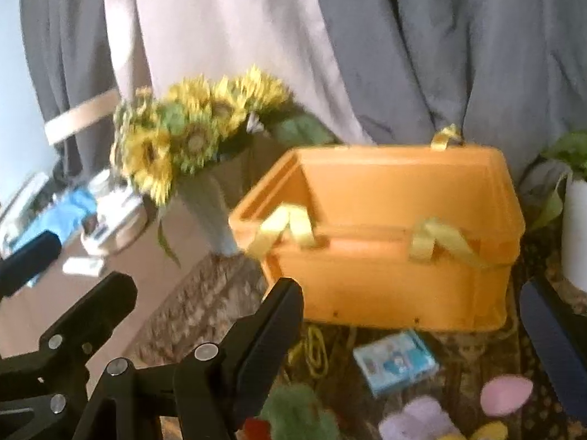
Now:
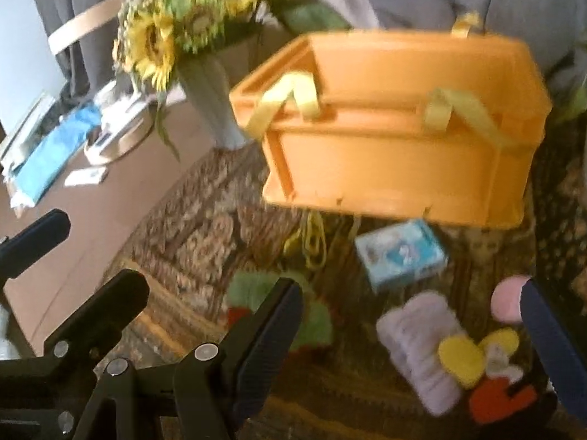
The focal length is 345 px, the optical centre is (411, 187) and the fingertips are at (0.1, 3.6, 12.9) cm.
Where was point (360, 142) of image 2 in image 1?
[352, 266]
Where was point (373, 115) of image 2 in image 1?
[363, 244]
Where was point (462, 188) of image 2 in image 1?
[448, 300]
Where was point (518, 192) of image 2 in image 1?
[500, 295]
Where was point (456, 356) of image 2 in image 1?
out of view
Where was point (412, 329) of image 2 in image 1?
[411, 429]
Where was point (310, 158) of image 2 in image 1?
[307, 278]
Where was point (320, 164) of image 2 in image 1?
[316, 284]
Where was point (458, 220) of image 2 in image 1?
[447, 327]
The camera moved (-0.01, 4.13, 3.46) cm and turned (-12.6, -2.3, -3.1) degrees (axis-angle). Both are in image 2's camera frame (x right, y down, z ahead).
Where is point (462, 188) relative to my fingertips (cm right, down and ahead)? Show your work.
Match in image 1: (448, 300)
Lens distortion: too large to triangulate
Depth ≈ 33.0 cm
Right of the camera = (x - centre x) · depth / focal length = (462 - 411) · 33.0 / 345 = 4.9 cm
Down from the camera = (y - centre y) · depth / focal length = (188 - 187) · 33.0 / 345 = 0.1 cm
Offset = (right, down, depth) - fingertips = (4.9, 0.1, 33.0) - (0.1, 3.6, 12.9) = (4.8, -3.5, 20.1) cm
Would the fingertips close on that exact spot? no
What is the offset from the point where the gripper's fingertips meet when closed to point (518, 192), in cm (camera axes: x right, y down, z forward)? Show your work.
Match in image 1: (500, 295)
Lens distortion: too large to triangulate
Depth ≈ 33.5 cm
Right of the camera ≈ 10.7 cm
Down from the camera ≈ 0.4 cm
Offset = (right, down, depth) - fingertips = (10.7, 0.4, 33.5) - (0.1, 3.6, 12.9) = (10.6, -3.2, 20.6) cm
Would the fingertips close on that exact spot? no
